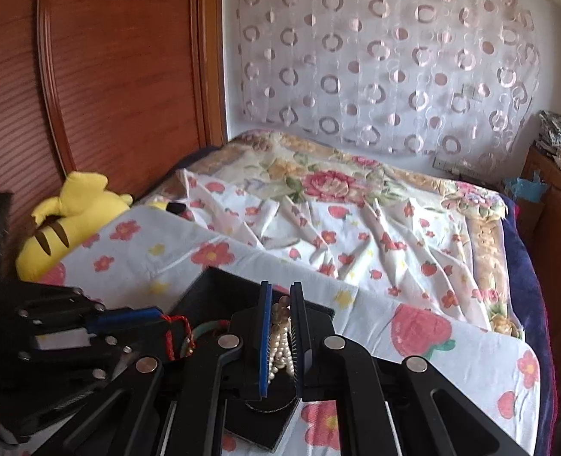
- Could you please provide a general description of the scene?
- The scene shows a bed covered with floral fabric in a room with a patterned curtain and reddish-brown wooden panels. A dark gripper reaches over an open black container holding beads and other small items. A yellow plush toy lies at the left side of the bed.
- How far off is the yellow plush toy at (72, 210) from whoever took this picture? I need it in m. Round it.
- 0.53 m
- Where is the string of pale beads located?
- The string of pale beads is in the black box on the bed.
- The yellow plush toy at (72, 210) to pixel (234, 16), how far? I need it in m. Round it.
- 1.95 m
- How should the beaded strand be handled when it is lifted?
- It should be grasped gently and raised slowly so that the strand does not snag or break.
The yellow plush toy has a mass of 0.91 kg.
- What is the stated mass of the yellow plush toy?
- The stated mass of the yellow plush toy is 0.91 kg.
